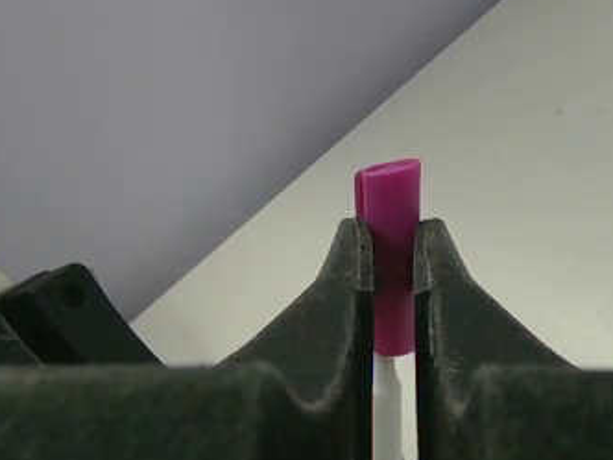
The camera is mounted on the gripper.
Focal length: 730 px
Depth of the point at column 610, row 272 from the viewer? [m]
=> Its depth is about 0.470 m.
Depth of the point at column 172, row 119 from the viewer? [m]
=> Its depth is about 0.761 m.
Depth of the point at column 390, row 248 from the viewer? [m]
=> Its depth is about 0.139 m.
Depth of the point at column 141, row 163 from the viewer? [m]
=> Its depth is about 0.764 m.
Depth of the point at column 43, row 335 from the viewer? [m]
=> Its depth is about 0.204 m.
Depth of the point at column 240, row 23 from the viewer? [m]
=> Its depth is about 0.755 m.
